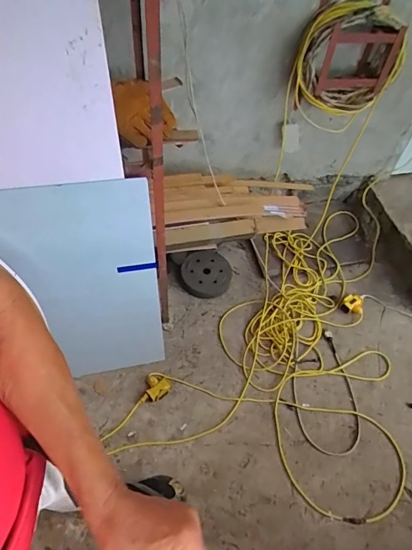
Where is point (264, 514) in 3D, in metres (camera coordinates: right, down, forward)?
(0.179, 0.733, 1.160)

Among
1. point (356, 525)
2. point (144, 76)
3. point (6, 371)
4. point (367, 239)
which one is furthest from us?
point (367, 239)

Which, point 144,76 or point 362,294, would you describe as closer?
point 144,76

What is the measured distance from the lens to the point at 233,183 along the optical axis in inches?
53.91

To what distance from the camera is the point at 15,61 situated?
66.9 centimetres

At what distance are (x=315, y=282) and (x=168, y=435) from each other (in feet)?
2.866

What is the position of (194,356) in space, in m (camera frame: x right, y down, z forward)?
(-0.043, 0.311, 1.439)

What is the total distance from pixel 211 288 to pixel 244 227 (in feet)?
1.294

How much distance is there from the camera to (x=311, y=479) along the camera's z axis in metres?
1.215

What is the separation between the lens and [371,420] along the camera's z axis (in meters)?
1.336

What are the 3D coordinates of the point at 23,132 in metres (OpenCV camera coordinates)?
(-0.365, -0.284, 0.759)

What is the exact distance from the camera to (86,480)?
34.6 centimetres

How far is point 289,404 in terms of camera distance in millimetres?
1341

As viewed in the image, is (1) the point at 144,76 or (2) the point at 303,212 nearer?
(1) the point at 144,76

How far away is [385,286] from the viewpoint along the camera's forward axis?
168.6 centimetres

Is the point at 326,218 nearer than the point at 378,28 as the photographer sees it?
No

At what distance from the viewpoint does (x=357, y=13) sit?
1.132 meters

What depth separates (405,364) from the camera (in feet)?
4.838

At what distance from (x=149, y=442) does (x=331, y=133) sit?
1.329m

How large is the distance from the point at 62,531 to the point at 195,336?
742 mm

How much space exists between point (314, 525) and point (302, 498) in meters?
0.073

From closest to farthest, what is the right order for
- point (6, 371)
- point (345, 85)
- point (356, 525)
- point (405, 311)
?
point (6, 371)
point (356, 525)
point (345, 85)
point (405, 311)

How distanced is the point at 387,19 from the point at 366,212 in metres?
0.815
